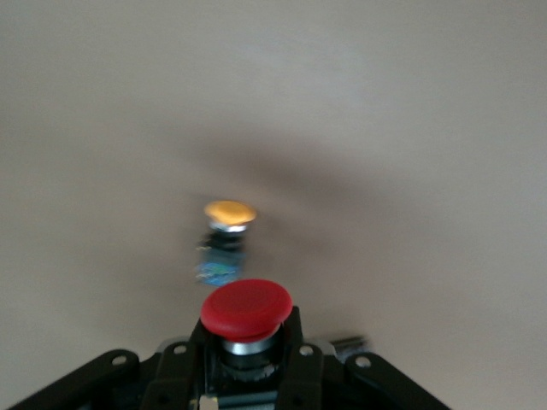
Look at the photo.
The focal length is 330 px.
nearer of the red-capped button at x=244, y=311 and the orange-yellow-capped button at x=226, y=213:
red-capped button
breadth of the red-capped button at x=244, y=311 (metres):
0.038
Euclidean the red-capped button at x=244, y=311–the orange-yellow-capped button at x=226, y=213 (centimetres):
16.6
